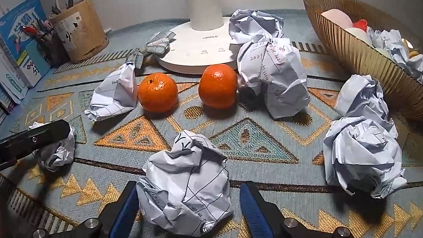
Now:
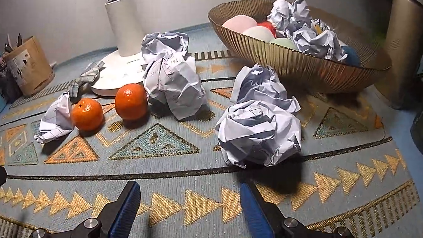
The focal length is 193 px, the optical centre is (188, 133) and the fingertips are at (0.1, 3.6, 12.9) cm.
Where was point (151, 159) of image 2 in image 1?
[242, 163]
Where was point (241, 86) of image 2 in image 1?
[354, 98]
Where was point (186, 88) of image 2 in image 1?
[294, 84]
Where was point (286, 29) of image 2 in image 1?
[384, 38]
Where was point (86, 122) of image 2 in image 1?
[158, 102]
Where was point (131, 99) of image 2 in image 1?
[223, 83]
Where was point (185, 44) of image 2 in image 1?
[281, 30]
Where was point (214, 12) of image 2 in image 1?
[309, 0]
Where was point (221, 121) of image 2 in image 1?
[336, 136]
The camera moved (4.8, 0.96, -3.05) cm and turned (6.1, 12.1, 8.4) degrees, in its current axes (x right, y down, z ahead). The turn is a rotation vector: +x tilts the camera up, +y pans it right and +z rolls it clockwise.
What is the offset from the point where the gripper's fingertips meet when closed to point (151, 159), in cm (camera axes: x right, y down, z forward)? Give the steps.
Same point in image 1: (242, 163)
Lens distortion: small
Corrected for the turn = (242, 163) rotated by (-6.1, -12.1, -8.4) degrees = (206, 178)
Parallax in x = 206 - 151 = 55 px
Pixels from centre = 206 - 188 = 18 px
Depth = (focal length * move right - pixels from centre * move ahead) / parallax = (193 * 4.8 - 18 * (-3.05)) / 55 = (926.4 - (-54.9)) / 55 = 981.3 / 55 = 17.8 cm
Right of the camera = (x - centre x) * depth / focal length = (151 - 188) * 17.8 / 193 = -3.4 cm
Down from the camera = (y - centre y) * depth / focal length = (159 - 133) * 17.8 / 193 = 2.4 cm
From the fingertips = (right, down, depth) - fingertips = (-3.4, 2.4, 17.8) - (0.1, 3.6, 12.9) = (-3.5, -1.2, 4.9) cm
Would the fingertips close on that exact spot? no
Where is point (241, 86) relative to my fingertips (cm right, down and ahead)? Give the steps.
Same point in image 1: (354, 98)
Lens distortion: too large to triangulate
Depth by eye: about 15.5 cm
Right of the camera: about 4.5 cm
Down from the camera: about -3.9 cm
From the fingertips = (right, down, depth) - fingertips = (4.5, -3.9, 15.5) - (0.1, 3.6, 12.9) = (4.4, -7.5, 2.6) cm
Would the fingertips close on that exact spot? no
